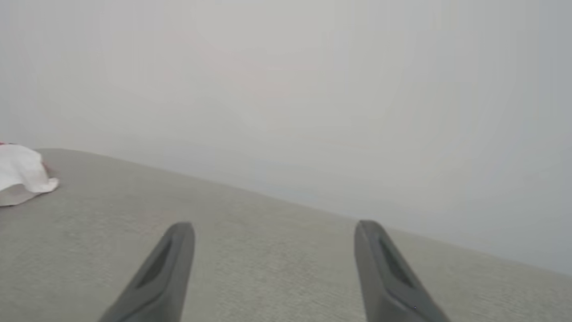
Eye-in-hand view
(1) Estimate the distance from the camera to the spot at pixel <135, 26>. Use millimeters.
Solution: 607 mm
(2) I'd like to know how much farther the spot at pixel <142, 152> is than the spot at pixel <476, 281> from where the camera is. Use millimeters.
Solution: 361 mm
(3) i need the depth for the spot at pixel <302, 20>
Use millimeters.
Solution: 506 mm
(4) What's the depth to the spot at pixel <493, 83>? Use millimeters.
Solution: 450 mm
(5) Compute the depth of the spot at pixel <476, 49> in camera coordinates. Use millimeters.
Solution: 443 mm
